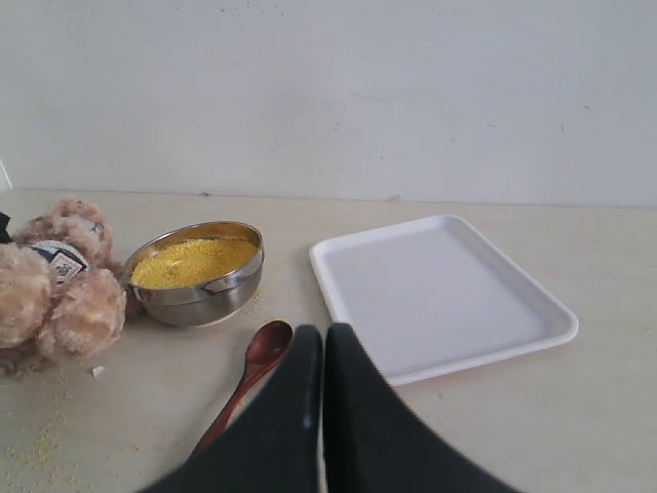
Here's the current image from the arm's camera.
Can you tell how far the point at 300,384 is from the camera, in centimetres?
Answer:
It's roughly 8.8 centimetres from the lens.
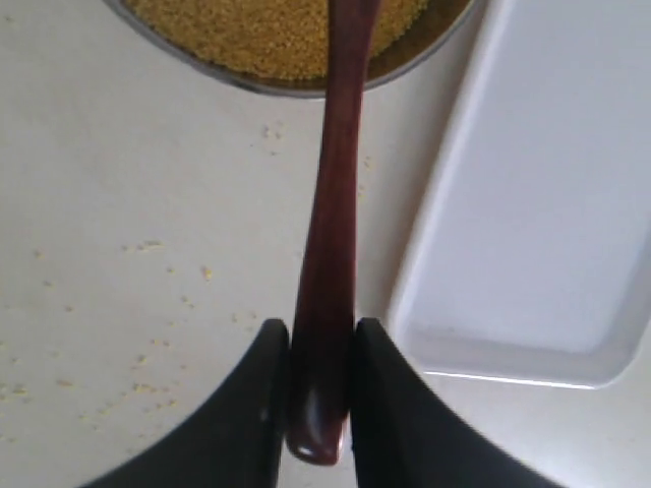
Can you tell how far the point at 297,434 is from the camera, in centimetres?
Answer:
It's roughly 10.3 centimetres from the lens.
